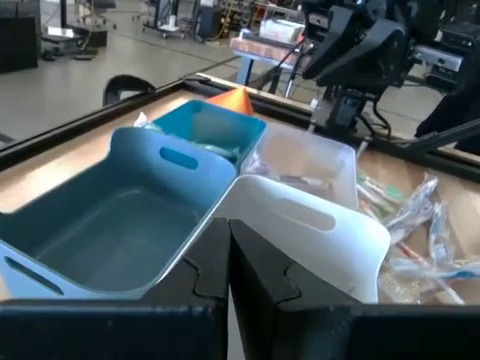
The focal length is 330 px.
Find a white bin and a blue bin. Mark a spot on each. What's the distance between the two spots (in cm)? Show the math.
White bin: at (327, 235), depth ≈ 30.4 cm
Blue bin: at (93, 241), depth ≈ 31.2 cm
Gap across the image ≈ 22.2 cm
Depth gap = 31.2 − 30.4 = 0.8 cm
Distance = √(gap across the image² + depth gap²) = √(22.2² + 0.8²) = 22.2 cm
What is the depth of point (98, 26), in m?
4.905
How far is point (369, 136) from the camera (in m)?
0.656
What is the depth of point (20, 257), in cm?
19.0
